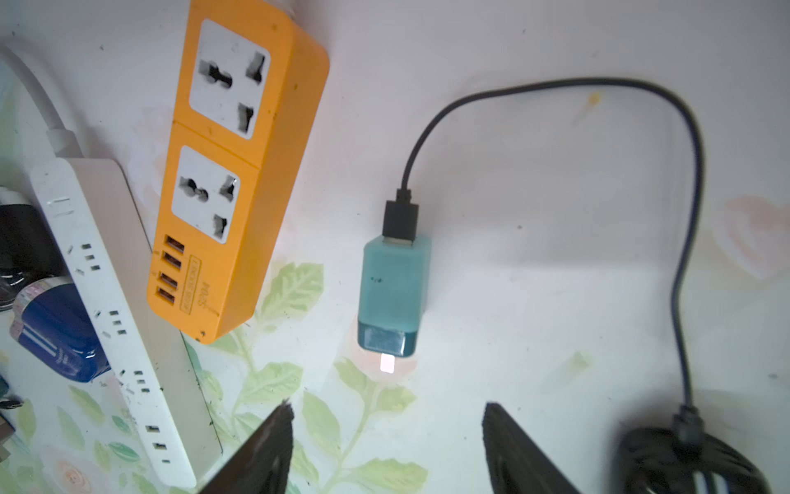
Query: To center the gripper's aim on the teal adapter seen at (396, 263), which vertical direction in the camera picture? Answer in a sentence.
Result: Shift up, then it points at the teal adapter seen at (396, 263).
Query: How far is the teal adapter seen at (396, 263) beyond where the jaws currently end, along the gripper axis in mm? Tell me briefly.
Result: 42 mm ahead.
